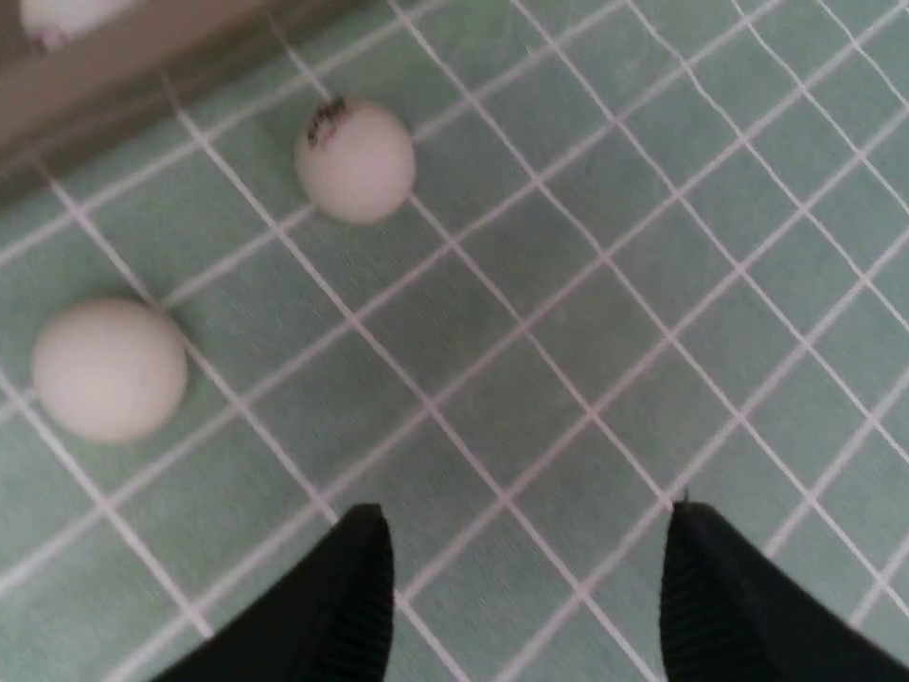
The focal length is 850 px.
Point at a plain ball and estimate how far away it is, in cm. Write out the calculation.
Pixel: (112, 372)
Endpoints: (109, 298), (109, 442)
Size in the image = 442 - 298 = 144 px
Physical size ~ 4.1 cm
Distance from the camera = focal length * physical size / size in the image = 850 * 4.1 / 144 = 24.2 cm
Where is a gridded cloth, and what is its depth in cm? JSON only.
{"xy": [730, 285], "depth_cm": 34.9}
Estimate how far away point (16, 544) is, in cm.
24.4
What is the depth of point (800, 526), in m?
0.324
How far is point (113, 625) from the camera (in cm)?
24.5
